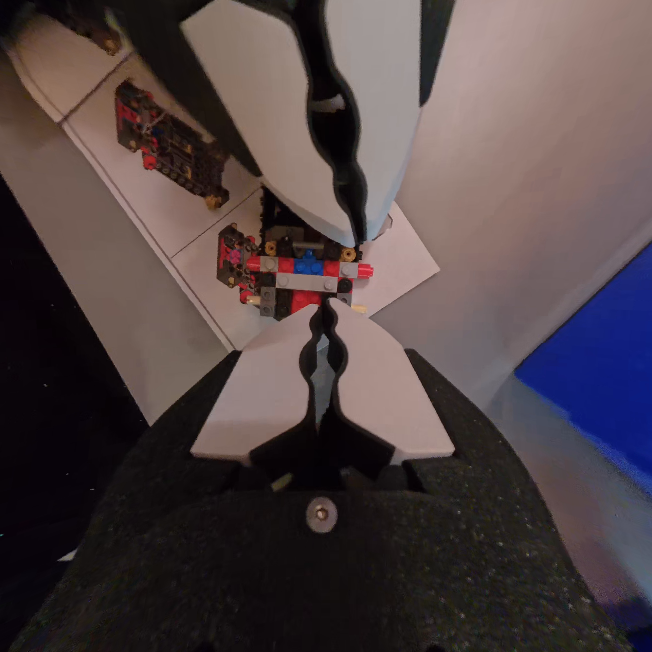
the spot at (x=565, y=225) distance from lens - 5.6 in.
the spot at (x=623, y=158) depth value - 5.4 in.
sensor-to-spot at (x=572, y=293) distance - 5.8 in.
farther from viewpoint the spot at (x=13, y=639) vs the spot at (x=607, y=601) - The spot at (x=13, y=639).
the spot at (x=472, y=312) range from camera - 6.0 in.
depth to the spot at (x=251, y=55) - 3.0 in.
the spot at (x=572, y=293) → the spot at (x=565, y=225) length - 1.4 in.
